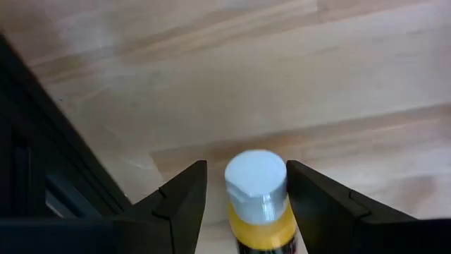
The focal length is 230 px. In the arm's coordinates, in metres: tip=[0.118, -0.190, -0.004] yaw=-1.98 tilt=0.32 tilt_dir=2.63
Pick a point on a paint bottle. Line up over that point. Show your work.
Paint bottle: pixel (260, 205)
Where the gripper would land: (248, 169)
Offset right in the picture ≈ 0.004 m
Offset up in the picture ≈ 0.002 m
Picture right, in the arm's axes = (cos(yaw), sin(yaw)) = (cos(-1.98), sin(-1.98)) = (-0.398, -0.917)
Picture up, in the arm's axes = (-sin(yaw), cos(yaw)) = (0.917, -0.398)
Move = offset right × picture right + offset up × picture up = 0.004 × (-0.398, -0.917) + 0.002 × (0.917, -0.398) = (0.000, -0.004) m
New position = tip + move = (0.118, -0.190) + (0.000, -0.004) = (0.118, -0.194) m
Length of the move = √(0.000² + (-0.004)²) = 0.004 m
Lined up before the move (within 0.02 m)? 0.004 < 0.02, so yes
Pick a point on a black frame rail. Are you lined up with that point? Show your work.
Black frame rail: pixel (42, 162)
Where the gripper would land: (248, 169)
Offset right in the picture ≈ -0.085 m
Offset up in the picture ≈ 0.015 m
Picture right, in the arm's axes = (cos(yaw), sin(yaw)) = (cos(-1.98), sin(-1.98)) = (-0.398, -0.917)
Picture up, in the arm's axes = (-sin(yaw), cos(yaw)) = (0.917, -0.398)
Move = offset right × picture right + offset up × picture up = -0.085 × (-0.398, -0.917) + 0.015 × (0.917, -0.398) = (0.048, 0.072) m
New position = tip + move = (0.118, -0.190) + (0.048, 0.072) = (0.166, -0.118) m
Length of the move = √(0.048² + 0.072²) = 0.087 m
Lined up (within 0.02 m)? 0.087 ≥ 0.02, so no
